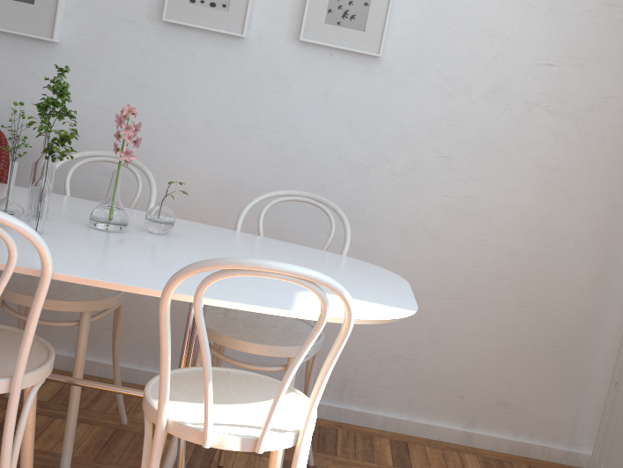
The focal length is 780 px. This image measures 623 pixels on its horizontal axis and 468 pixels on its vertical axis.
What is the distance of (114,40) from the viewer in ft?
9.75

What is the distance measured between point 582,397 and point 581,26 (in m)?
1.46

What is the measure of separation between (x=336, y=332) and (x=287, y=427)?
4.50 feet

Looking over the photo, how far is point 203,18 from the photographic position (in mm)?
2902

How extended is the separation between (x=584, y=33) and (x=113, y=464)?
2253 mm

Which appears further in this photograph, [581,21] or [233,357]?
[233,357]

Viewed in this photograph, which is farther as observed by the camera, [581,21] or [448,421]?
[448,421]

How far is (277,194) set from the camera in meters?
2.69

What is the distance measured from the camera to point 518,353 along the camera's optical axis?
310 centimetres

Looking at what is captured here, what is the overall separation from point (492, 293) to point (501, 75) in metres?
0.85

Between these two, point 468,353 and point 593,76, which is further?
point 468,353

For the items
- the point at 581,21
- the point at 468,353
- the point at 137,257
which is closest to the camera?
the point at 137,257

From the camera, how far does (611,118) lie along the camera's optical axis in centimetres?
293

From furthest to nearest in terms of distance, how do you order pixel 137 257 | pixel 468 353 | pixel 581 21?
pixel 468 353
pixel 581 21
pixel 137 257

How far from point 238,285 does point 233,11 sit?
4.62 ft

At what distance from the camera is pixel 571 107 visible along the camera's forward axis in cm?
293

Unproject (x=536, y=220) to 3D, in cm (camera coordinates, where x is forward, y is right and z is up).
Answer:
(301, 88, 5)

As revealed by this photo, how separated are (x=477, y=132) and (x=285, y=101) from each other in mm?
746

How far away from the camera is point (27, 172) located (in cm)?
307

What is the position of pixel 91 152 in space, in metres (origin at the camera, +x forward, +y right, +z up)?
(2.74, -0.76, 0.28)

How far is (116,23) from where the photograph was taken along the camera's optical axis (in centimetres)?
296

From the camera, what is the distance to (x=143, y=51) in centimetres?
297

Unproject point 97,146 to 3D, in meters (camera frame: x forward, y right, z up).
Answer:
(3.04, -0.82, 0.34)
